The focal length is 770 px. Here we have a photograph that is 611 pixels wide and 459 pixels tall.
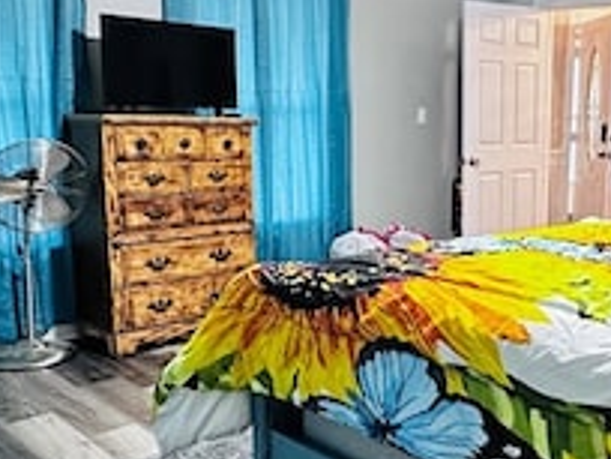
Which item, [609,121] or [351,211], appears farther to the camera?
[609,121]

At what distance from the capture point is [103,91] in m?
3.87

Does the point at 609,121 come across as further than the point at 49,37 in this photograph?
Yes

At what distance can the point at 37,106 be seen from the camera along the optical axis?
12.6 feet

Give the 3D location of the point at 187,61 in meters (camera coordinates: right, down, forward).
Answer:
(-0.52, -0.81, 3.99)

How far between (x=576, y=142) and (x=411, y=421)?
562 cm

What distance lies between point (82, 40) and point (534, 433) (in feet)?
10.7

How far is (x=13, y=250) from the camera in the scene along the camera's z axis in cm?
384

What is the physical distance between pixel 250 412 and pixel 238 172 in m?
2.20

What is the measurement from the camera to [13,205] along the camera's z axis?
3.65 metres

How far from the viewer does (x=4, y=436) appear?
9.70 feet

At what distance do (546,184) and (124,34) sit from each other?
3.12 m

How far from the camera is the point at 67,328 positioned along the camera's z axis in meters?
4.05

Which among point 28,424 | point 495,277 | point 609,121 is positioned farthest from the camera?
point 609,121

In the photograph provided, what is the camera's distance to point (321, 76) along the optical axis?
15.1 ft

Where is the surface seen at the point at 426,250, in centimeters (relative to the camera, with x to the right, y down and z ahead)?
(35, 6, 209)

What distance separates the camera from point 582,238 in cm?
228

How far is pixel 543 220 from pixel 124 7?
3.23m

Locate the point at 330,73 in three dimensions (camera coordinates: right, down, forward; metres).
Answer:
(0.20, -0.91, 4.63)

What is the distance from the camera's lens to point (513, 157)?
5.26 meters

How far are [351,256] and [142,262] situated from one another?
194cm

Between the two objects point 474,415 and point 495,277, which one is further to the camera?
point 495,277

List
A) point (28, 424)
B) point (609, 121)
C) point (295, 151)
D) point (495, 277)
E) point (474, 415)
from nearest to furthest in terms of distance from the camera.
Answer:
point (474, 415) → point (495, 277) → point (28, 424) → point (295, 151) → point (609, 121)
